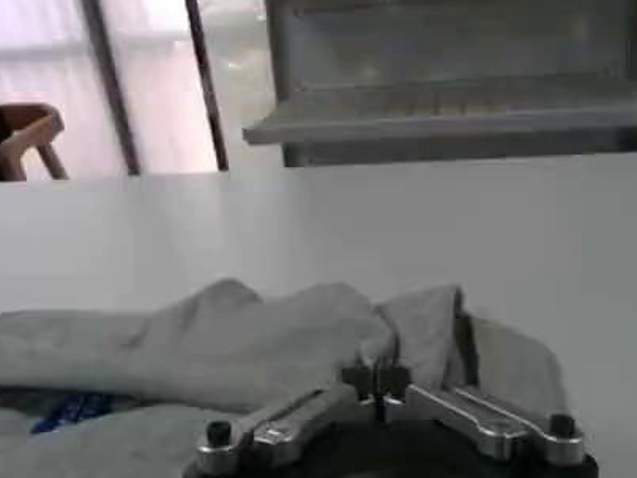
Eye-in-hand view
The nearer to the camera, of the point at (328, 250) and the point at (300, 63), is the point at (328, 250).
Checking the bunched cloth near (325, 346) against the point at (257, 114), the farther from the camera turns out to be the point at (257, 114).
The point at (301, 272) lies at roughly 36.7 cm from the camera.
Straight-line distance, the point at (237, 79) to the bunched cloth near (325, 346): 112.0 cm.
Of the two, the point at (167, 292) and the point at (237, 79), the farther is the point at (237, 79).
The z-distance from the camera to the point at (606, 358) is 24.3 cm.
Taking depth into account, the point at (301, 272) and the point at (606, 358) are 20.0 cm apart.
